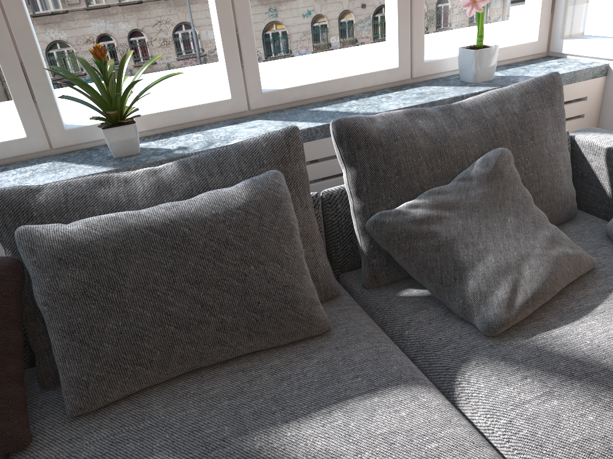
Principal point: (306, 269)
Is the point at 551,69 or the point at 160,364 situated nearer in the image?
the point at 160,364

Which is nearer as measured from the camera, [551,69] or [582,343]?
[582,343]

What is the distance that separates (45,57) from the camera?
1928 inches

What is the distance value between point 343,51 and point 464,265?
49710 mm

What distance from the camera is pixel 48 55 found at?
49.0 metres

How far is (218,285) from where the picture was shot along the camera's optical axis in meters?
1.25

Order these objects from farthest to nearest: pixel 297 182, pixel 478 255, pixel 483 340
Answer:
pixel 297 182, pixel 478 255, pixel 483 340

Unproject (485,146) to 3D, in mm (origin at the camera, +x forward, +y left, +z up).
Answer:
(1582, -534, 367)

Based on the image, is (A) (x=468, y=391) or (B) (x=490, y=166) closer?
(A) (x=468, y=391)

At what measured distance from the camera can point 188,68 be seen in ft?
166

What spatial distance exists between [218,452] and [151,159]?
934 mm

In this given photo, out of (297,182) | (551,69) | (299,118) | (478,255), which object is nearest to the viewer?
(478,255)

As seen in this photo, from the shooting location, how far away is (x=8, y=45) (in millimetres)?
1588

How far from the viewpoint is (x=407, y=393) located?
1.17m

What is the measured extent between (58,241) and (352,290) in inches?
32.8

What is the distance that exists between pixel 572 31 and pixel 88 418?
30.1 metres

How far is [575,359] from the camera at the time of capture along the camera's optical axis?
1.20 meters

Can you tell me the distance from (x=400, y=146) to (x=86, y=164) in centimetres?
95

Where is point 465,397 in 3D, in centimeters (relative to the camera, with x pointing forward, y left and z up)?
(117, -35, -28)

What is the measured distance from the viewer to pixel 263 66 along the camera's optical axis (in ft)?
157

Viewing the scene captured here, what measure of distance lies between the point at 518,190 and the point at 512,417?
71 centimetres

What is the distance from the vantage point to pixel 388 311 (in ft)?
4.82

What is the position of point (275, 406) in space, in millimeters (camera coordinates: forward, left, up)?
(1156, 67, -301)
